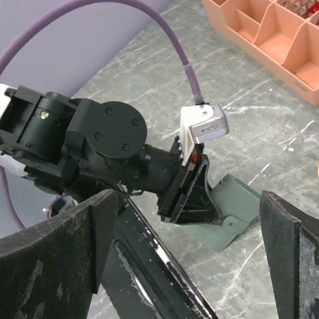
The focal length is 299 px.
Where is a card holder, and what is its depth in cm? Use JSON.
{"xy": [233, 205], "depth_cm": 43.2}
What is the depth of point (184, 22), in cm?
71.2
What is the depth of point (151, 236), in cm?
50.3
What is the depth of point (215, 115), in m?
0.33
